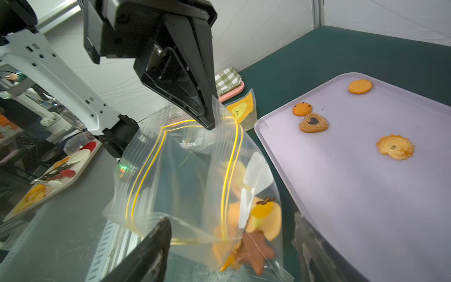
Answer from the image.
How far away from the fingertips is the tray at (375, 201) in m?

around 0.230 m

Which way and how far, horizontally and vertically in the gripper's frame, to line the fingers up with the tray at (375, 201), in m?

0.194 m right, 0.081 m down

